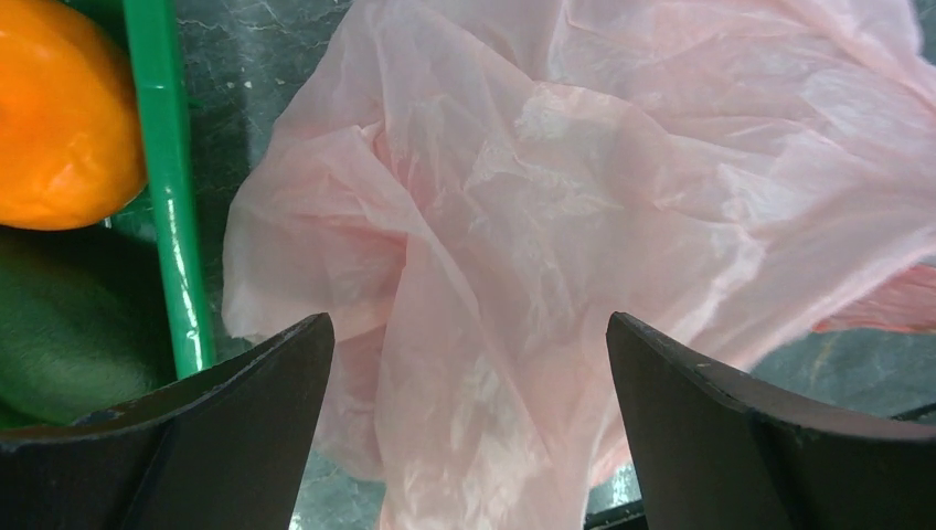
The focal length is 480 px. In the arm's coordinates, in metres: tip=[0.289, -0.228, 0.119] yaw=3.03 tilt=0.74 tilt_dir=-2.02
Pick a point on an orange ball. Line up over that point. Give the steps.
Orange ball: at (55, 110)
Where the gripper would land: (465, 321)
Offset right in the picture ~ -0.119 m
Offset up in the picture ~ 0.066 m
Picture right, in the arm's axes = (cos(yaw), sin(yaw)) = (cos(3.03), sin(3.03)) = (-0.994, 0.111)
Picture up, in the arm's axes = (-sin(yaw), cos(yaw)) = (-0.111, -0.994)
Move = offset right * picture right + offset up * picture up = -0.119 * (-0.994, 0.111) + 0.066 * (-0.111, -0.994) = (0.111, -0.079) m
New position = tip + move = (0.289, -0.228) + (0.111, -0.079) = (0.400, -0.307) m
Distance to move = sqrt(0.111**2 + (-0.079)**2) = 0.136 m
Lined up already (within 0.02 m)? 0.136 >= 0.02, so no
